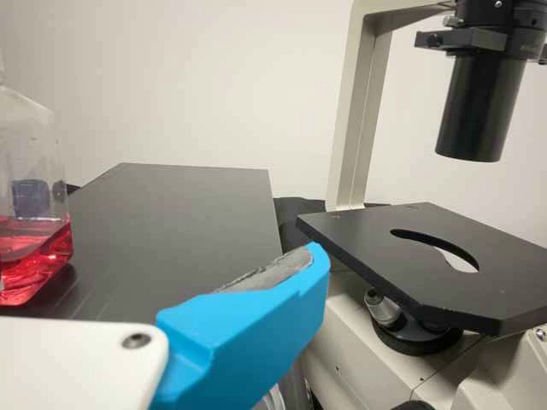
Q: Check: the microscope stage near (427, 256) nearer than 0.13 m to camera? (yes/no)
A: No.
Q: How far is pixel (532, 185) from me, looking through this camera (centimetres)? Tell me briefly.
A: Pixel (532, 185) appears at a camera distance of 122.3 cm.
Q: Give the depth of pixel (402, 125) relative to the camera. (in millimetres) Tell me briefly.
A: Seen from the camera, pixel (402, 125) lies at a depth of 1147 mm.
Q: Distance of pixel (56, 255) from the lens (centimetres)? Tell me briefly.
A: Pixel (56, 255) has a depth from the camera of 28.3 cm.
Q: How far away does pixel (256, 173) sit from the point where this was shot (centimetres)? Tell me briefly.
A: The camera sees pixel (256, 173) at a depth of 64.0 cm.
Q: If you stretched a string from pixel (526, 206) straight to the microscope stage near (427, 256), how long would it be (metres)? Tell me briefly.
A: A string stretched from pixel (526, 206) to the microscope stage near (427, 256) would measure 1.183 m.
